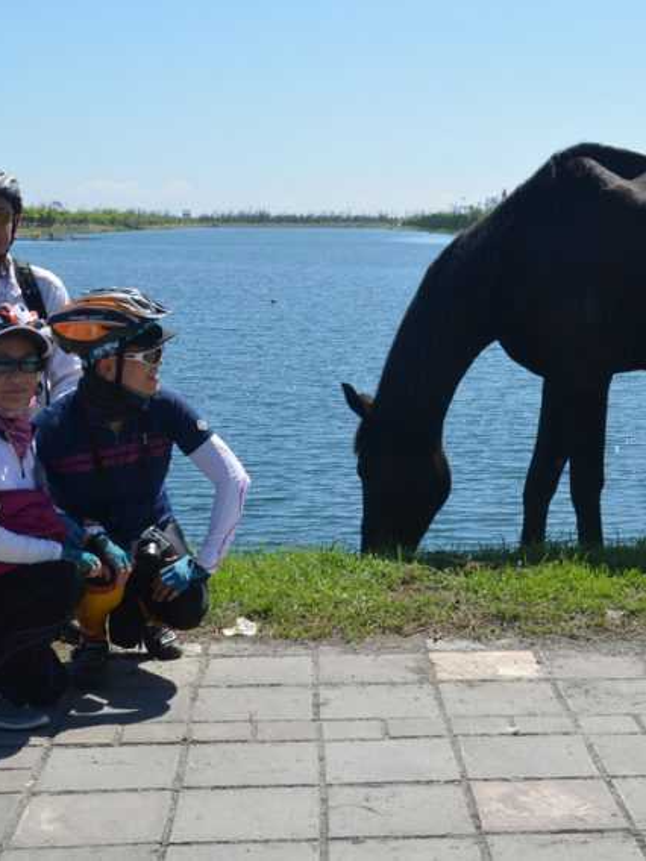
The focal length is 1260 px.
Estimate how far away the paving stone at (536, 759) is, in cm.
378.3
